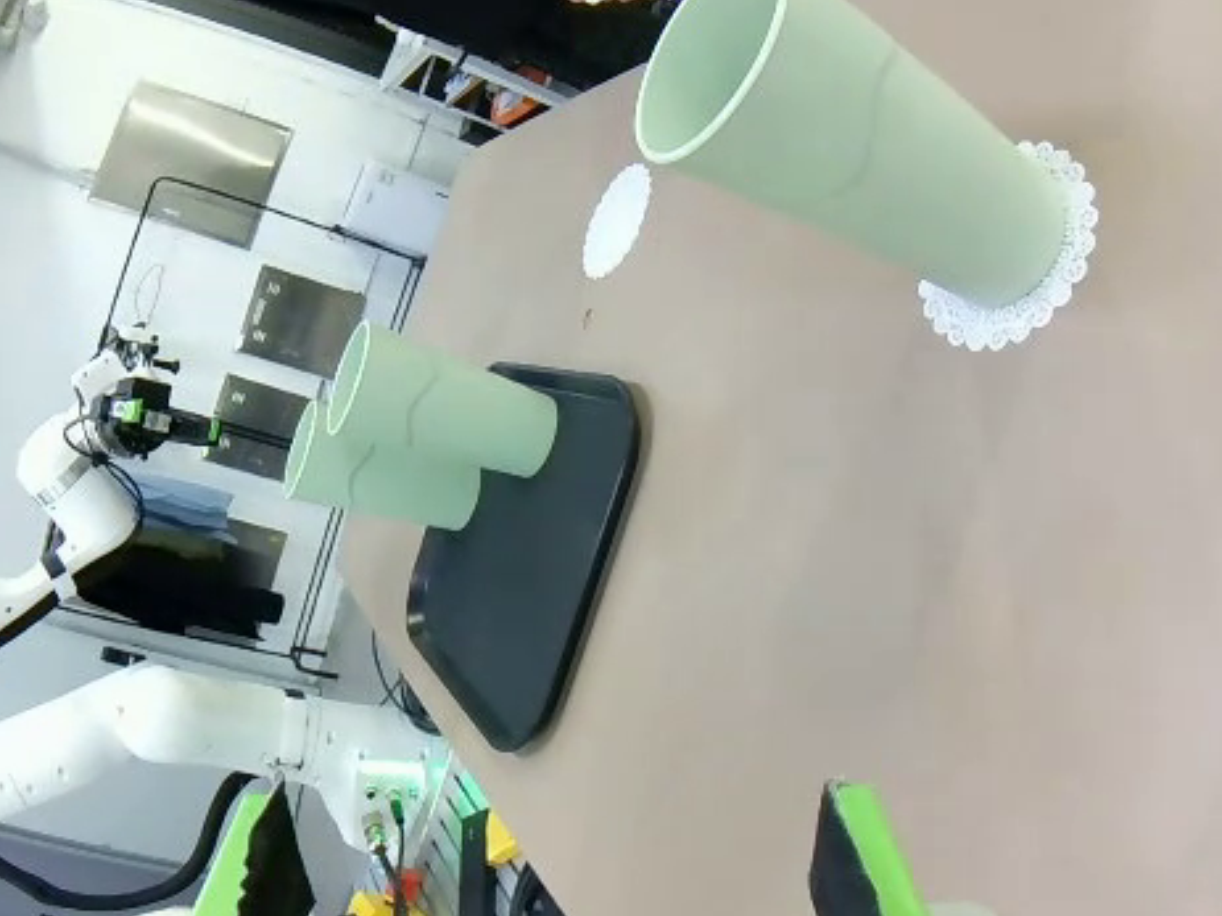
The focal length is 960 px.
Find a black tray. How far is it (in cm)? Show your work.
Pixel: (508, 587)
Opposite edges: (464, 706), (575, 373)
Size in pixels = sqrt((575 - 464)**2 + (706 - 373)**2) = 351 px
Real size ~ 26.3 cm
Distance from the camera = focal length * real size / size in pixels = 960 * 26.3 / 351 = 71.9 cm
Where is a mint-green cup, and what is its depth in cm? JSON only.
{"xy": [777, 96], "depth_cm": 26.0}
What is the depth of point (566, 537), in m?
0.647
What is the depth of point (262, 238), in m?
4.137
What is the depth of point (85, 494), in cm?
109.7
